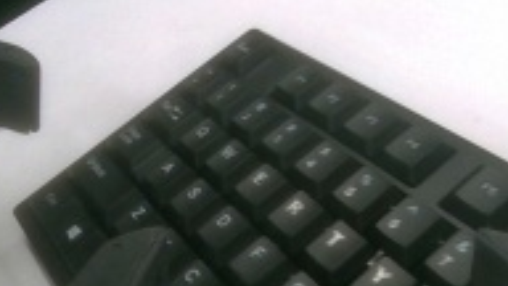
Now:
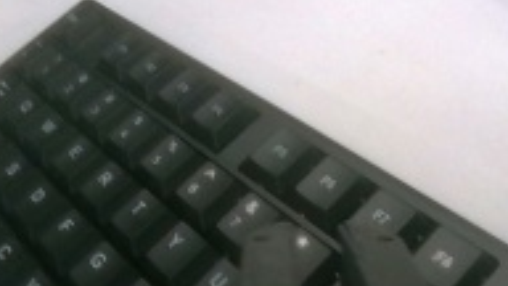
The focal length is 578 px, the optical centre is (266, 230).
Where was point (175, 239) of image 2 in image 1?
[381, 274]
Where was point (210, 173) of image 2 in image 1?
[412, 208]
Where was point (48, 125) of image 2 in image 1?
[228, 151]
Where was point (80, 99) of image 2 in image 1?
[259, 127]
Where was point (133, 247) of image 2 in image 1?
[333, 279]
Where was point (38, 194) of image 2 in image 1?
[223, 219]
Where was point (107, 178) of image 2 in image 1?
[297, 207]
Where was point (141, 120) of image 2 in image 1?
[329, 151]
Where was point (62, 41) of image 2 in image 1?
[232, 69]
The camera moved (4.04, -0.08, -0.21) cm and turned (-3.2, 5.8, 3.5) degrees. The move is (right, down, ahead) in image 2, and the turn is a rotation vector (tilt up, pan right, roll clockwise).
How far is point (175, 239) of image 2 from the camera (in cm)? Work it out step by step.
Same point in image 1: (381, 274)
Lens distortion: small
Corrected for the turn = (381, 274) rotated by (3.2, -5.8, -3.5) degrees = (322, 236)
Shift in x = 322 - 175 = 147 px
Pixels from centre = 322 - 266 = 56 px
Depth = (focal length × move right - pixels from centre × move ahead) / shift = (578 × 4.04 - 56 × (-0.21)) / 147 = (2335.12 - (-11.76)) / 147 = 2346.88 / 147 = 16.0 cm
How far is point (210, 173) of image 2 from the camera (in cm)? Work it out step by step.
Same point in image 1: (412, 208)
Lens distortion: small
Corrected for the turn = (412, 208) rotated by (3.2, -5.8, -3.5) degrees = (349, 169)
Shift in x = 349 - 210 = 139 px
Pixels from centre = 349 - 266 = 83 px
Depth = (focal length × move right - pixels from centre × move ahead) / shift = (578 × 4.04 - 83 × (-0.21)) / 139 = (2335.12 - (-17.43)) / 139 = 2352.55 / 139 = 16.9 cm
